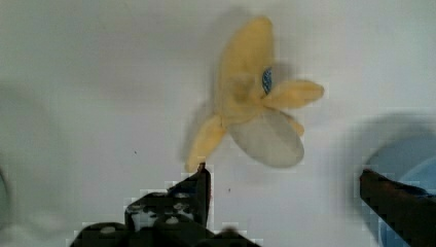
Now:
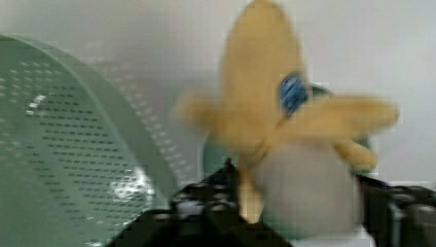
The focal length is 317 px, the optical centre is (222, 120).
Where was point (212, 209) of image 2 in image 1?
on the gripper
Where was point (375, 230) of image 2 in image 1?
on the gripper
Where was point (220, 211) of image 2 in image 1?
on the gripper
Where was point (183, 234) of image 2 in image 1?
on the gripper
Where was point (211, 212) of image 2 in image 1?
on the gripper
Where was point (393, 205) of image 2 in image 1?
on the gripper
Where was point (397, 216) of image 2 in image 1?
on the gripper
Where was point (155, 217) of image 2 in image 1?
on the gripper
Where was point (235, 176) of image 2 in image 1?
on the gripper
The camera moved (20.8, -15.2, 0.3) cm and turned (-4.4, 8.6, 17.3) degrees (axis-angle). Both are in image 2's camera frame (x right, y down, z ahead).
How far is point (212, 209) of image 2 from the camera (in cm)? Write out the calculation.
Match in image 1: it moves with the camera, so can't triangulate
Depth ≈ 10.9 cm
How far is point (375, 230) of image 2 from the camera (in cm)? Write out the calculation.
Match in image 1: it moves with the camera, so can't triangulate
Depth ≈ 13.0 cm
